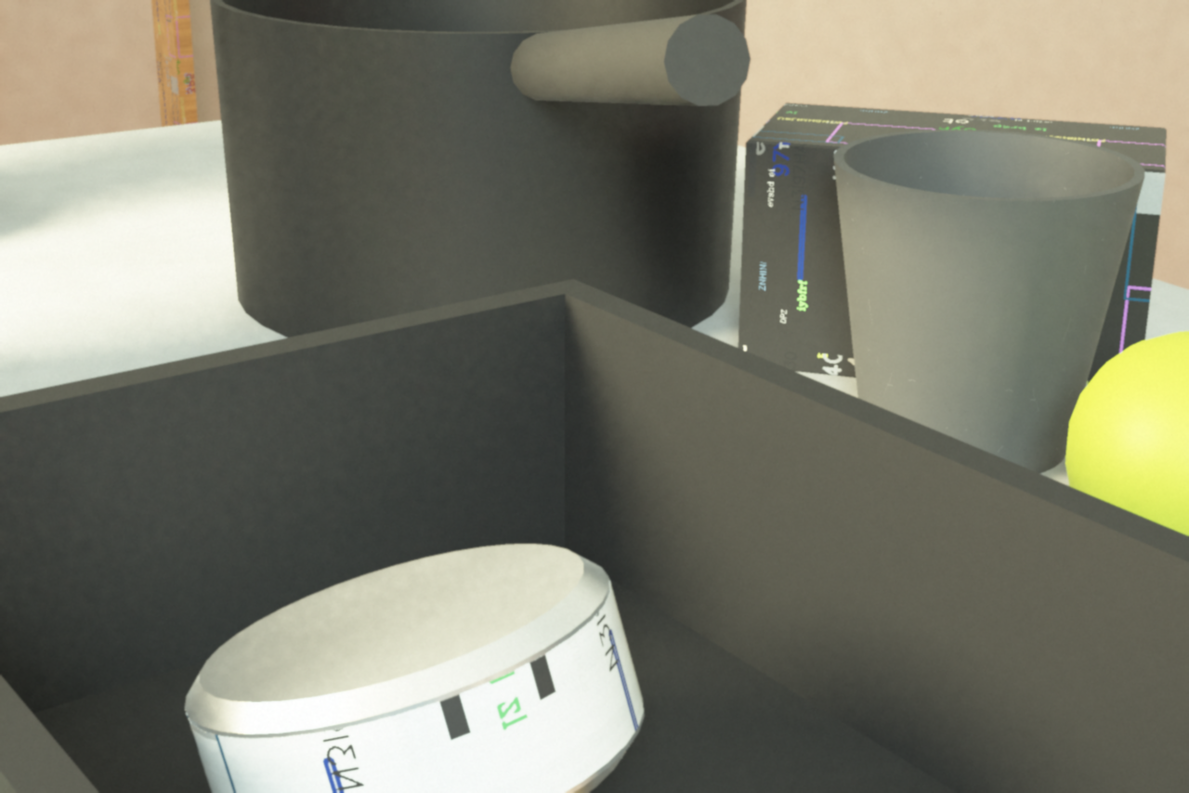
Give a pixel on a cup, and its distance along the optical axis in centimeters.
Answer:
[982,279], 50.6 centimeters

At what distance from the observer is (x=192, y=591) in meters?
0.419

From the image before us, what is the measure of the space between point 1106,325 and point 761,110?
239.2 cm

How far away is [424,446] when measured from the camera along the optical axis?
1.465 ft

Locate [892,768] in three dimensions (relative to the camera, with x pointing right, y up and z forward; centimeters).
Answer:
(6.3, -7.9, 38.6)

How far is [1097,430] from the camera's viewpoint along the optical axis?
461 millimetres

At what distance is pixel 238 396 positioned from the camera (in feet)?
1.350

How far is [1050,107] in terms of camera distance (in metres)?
2.812

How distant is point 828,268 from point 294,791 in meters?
0.338

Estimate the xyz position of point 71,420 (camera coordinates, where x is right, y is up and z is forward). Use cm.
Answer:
(-11.2, -0.5, 38.9)

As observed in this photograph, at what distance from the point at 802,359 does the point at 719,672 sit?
21.8 cm

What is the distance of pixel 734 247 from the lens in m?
0.770

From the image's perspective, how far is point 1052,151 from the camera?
56.6 centimetres

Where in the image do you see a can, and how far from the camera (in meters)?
(427, 682), 0.314 meters

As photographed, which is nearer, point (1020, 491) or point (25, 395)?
point (1020, 491)

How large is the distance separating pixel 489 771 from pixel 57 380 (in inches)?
13.60

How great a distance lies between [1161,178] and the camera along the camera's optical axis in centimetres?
56.7

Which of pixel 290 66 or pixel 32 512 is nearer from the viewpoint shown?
pixel 32 512

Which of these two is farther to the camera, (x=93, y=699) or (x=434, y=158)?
(x=434, y=158)
